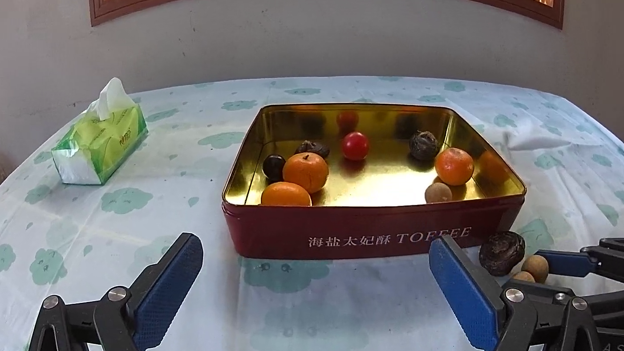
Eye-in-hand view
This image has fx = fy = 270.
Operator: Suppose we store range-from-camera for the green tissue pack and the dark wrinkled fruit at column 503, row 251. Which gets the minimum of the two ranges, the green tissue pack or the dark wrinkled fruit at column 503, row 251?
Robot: the dark wrinkled fruit
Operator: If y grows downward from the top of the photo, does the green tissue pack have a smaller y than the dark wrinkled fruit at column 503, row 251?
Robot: yes
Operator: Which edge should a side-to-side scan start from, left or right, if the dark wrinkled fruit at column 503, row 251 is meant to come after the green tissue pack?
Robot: left
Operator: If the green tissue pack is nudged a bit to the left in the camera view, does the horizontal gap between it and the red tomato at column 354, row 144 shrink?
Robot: no
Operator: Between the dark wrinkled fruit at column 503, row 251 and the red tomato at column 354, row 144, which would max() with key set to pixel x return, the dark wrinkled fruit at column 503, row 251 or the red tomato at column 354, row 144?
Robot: the dark wrinkled fruit
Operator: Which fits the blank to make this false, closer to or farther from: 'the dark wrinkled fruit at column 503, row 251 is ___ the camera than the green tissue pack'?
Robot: farther from
